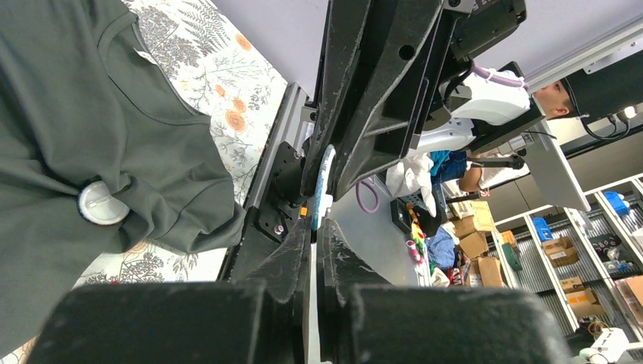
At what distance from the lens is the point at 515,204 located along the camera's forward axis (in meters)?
4.139

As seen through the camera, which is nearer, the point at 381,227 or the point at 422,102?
the point at 422,102

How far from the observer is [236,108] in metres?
0.541

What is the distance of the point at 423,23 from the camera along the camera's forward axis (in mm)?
154

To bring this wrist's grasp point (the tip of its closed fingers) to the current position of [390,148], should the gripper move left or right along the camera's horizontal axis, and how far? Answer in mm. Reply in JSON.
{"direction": "right", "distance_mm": 43}

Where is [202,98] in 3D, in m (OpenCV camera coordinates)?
(-0.181, -0.130, 0.489)

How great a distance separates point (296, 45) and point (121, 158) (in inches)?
19.39

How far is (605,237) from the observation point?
3.425 meters

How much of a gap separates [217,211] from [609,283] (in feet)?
13.105

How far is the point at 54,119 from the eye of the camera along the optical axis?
0.299 m

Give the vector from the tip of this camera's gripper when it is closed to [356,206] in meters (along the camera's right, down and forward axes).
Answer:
(0.076, 0.028, 0.574)

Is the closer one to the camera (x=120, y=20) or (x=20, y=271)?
(x=20, y=271)

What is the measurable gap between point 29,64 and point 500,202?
469.6 centimetres

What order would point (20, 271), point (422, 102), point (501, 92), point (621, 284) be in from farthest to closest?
point (621, 284), point (501, 92), point (20, 271), point (422, 102)

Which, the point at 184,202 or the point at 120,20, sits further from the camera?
the point at 120,20

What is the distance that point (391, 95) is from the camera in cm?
18.4

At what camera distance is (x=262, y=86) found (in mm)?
635

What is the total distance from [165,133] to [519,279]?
14.734 ft

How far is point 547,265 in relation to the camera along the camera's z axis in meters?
3.532

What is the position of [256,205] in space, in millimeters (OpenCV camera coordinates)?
(-98, 29, 481)

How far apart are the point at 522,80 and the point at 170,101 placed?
0.472 m

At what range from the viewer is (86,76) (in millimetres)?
335

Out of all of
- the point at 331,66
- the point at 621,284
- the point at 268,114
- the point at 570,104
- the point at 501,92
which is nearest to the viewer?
the point at 331,66

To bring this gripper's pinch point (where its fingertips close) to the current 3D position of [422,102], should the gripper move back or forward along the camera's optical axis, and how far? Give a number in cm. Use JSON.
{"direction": "forward", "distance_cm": 4.5}

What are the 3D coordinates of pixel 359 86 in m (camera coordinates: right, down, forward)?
(0.019, -0.051, 0.169)

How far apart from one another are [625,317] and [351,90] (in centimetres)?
405.5

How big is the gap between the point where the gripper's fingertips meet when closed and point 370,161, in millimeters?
56
